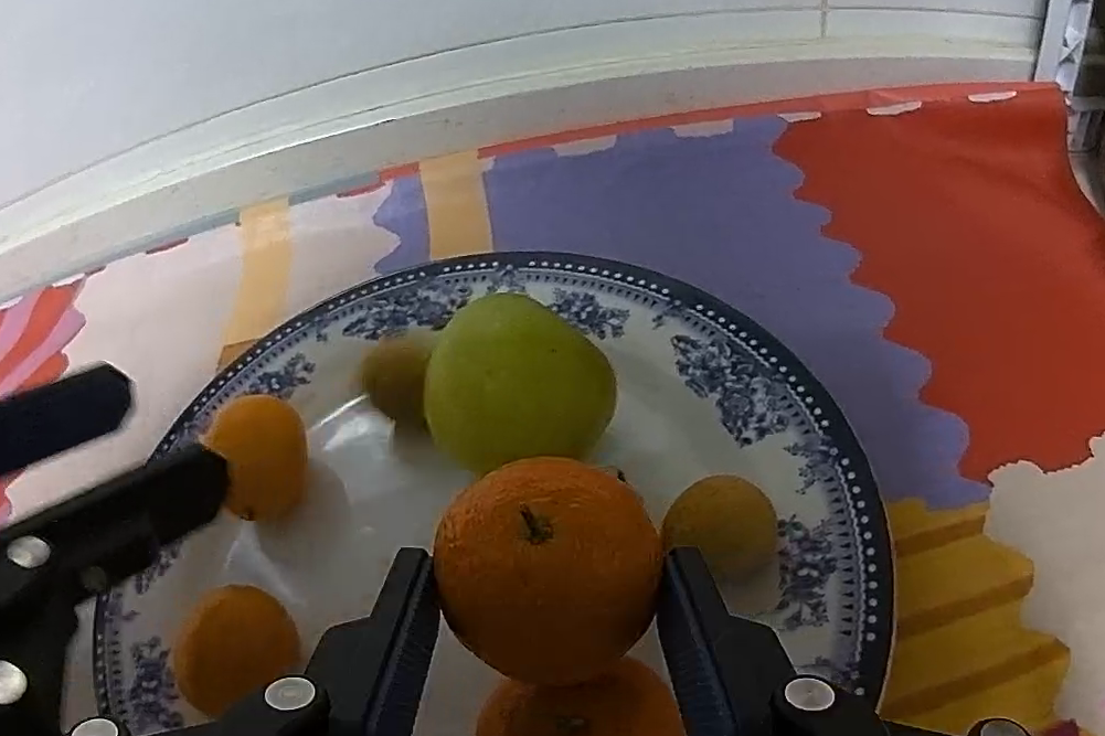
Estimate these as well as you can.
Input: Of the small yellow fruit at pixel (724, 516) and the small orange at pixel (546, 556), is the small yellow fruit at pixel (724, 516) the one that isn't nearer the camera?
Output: yes
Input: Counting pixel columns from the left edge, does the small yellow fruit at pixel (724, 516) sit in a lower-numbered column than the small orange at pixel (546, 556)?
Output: no
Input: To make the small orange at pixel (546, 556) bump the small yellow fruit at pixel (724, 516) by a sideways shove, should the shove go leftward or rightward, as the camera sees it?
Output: rightward
